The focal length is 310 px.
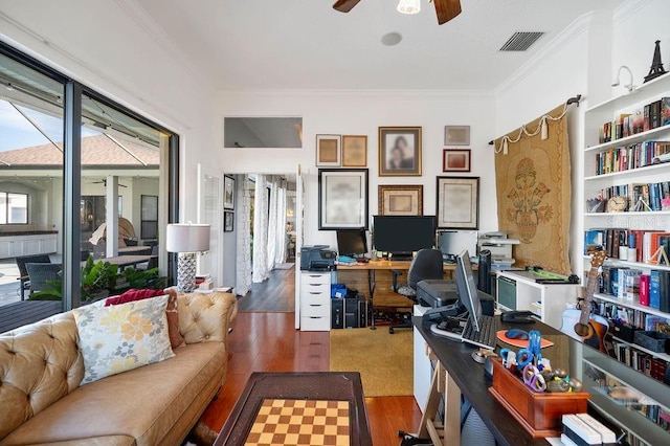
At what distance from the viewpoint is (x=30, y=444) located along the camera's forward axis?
4.17ft

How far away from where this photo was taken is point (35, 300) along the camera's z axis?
2029 mm

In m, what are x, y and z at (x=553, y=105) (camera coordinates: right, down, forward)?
(2.30, -1.24, 3.26)

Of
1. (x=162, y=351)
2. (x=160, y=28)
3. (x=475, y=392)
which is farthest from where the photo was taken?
(x=160, y=28)

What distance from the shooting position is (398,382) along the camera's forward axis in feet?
8.52

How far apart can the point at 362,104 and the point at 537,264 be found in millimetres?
2981

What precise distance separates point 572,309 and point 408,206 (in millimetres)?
2212

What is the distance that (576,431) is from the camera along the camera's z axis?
739mm

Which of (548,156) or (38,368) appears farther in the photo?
(548,156)

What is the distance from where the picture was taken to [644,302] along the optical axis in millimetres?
2260

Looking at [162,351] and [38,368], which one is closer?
[38,368]

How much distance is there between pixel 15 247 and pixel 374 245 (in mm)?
3398

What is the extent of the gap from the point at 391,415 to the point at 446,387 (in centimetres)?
88

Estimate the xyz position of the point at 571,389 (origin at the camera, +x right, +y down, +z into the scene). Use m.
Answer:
(0.64, 0.45, 0.84)

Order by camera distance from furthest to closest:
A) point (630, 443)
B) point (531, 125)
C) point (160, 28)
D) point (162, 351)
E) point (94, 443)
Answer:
point (531, 125), point (160, 28), point (162, 351), point (94, 443), point (630, 443)

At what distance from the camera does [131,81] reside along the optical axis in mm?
2604

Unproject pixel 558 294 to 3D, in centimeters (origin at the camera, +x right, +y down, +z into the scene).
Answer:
(203, 65, 282)

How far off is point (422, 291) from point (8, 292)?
2.56m

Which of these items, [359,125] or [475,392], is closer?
[475,392]

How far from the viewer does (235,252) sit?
5.27m

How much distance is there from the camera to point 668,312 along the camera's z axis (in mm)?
2068

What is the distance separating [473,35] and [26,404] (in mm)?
4184

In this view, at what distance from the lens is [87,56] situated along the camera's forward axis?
2.14m
